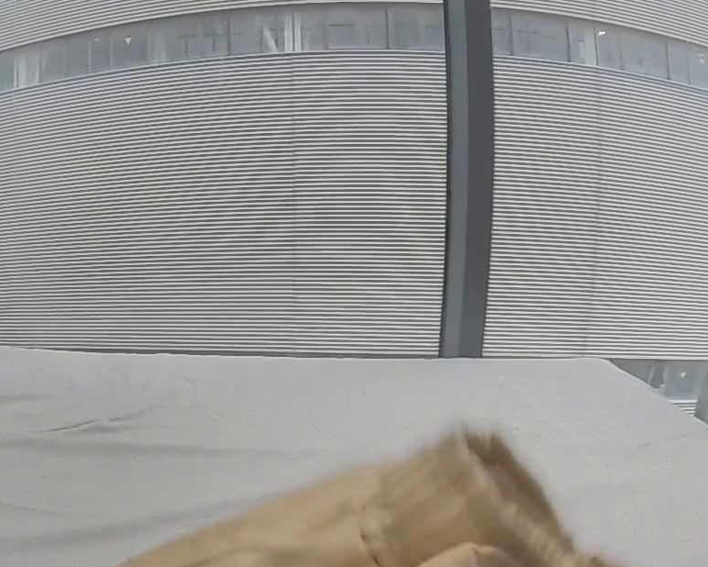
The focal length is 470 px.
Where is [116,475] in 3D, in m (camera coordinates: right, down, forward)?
(-0.285, 0.230, 0.497)

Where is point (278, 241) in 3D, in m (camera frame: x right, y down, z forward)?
(-0.189, -0.108, 1.206)

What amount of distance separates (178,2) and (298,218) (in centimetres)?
66.7

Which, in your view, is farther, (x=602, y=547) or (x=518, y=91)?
(x=518, y=91)

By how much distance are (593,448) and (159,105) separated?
121.1 cm

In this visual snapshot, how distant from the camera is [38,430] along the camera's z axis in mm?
595

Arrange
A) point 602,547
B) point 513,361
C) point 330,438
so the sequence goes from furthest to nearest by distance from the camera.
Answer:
point 513,361
point 330,438
point 602,547

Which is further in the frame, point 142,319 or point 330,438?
point 142,319

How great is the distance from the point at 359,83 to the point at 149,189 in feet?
1.977

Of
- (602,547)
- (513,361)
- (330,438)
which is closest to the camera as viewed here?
(602,547)

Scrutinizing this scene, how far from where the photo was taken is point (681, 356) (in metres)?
1.175

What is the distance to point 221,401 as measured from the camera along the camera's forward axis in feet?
2.554

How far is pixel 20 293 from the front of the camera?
115.9 centimetres

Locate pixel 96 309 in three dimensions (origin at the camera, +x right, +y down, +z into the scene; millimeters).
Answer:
(-697, 58, 1177)

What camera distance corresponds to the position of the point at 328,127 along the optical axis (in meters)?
1.192

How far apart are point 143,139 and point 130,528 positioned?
103.7 centimetres

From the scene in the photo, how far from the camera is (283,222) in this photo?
1.203m

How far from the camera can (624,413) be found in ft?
2.583

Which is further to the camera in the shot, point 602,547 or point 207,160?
point 207,160

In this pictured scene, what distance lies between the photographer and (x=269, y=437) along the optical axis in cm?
64.5

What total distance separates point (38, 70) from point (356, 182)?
950 millimetres

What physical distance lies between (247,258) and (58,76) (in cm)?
75.0

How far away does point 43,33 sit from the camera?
3.640ft
